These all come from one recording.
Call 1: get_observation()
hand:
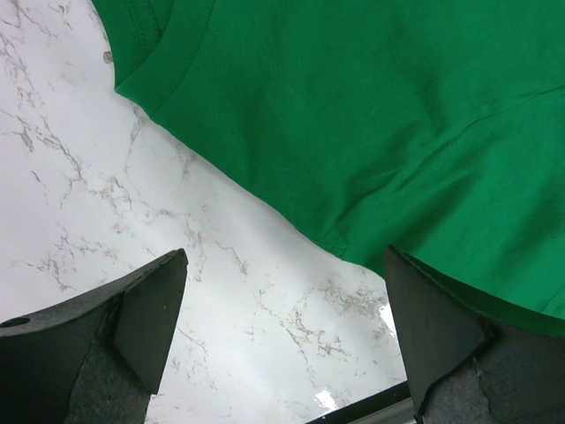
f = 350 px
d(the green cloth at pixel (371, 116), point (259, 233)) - 9.4 cm
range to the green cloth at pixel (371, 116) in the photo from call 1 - 18.2 cm
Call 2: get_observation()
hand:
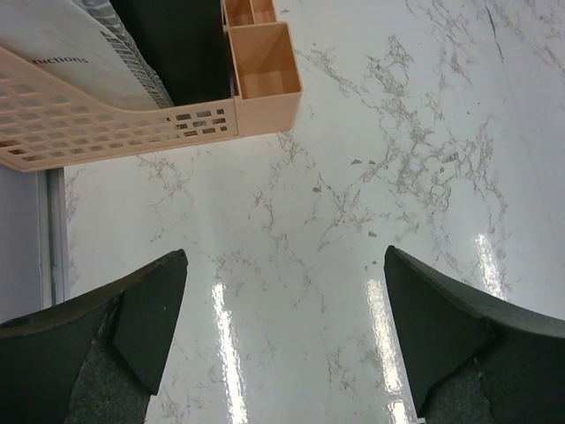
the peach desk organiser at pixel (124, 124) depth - 33.8 cm
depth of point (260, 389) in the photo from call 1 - 26.3 cm
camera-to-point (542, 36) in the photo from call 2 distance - 49.4 cm
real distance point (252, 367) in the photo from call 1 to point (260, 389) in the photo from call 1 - 2.4 cm
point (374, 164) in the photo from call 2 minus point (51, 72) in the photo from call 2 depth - 17.9 cm
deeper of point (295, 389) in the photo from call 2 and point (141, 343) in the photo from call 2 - point (295, 389) in the photo from call 2
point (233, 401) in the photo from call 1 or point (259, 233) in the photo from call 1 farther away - point (233, 401) in the photo from call 1
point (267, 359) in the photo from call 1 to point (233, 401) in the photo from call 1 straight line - 5.2 cm
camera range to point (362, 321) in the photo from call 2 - 39.7 cm
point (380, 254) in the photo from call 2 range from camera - 41.3 cm
